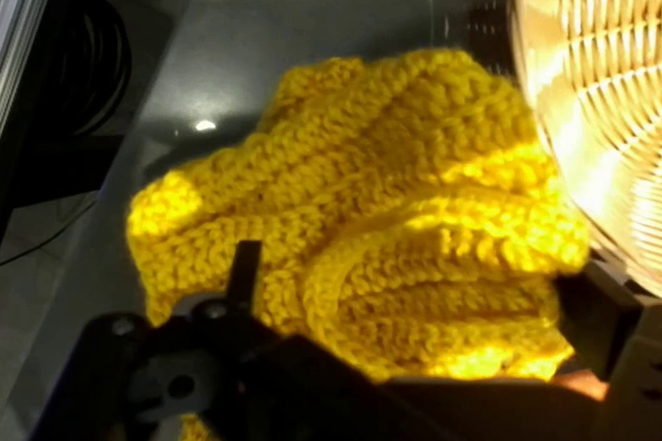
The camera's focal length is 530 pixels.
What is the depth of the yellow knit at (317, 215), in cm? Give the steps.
True span ~ 14.3 cm
Opposite edges: (129, 217), (577, 213)
Span in pixels = sqrt((577 - 129)**2 + (217 - 213)**2) = 448 px
Distance = focal length * true span / span in pixels = 530 * 14.3 / 448 = 16.9 cm
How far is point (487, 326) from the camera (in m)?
0.147
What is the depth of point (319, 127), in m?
0.169
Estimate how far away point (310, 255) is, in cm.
17.1
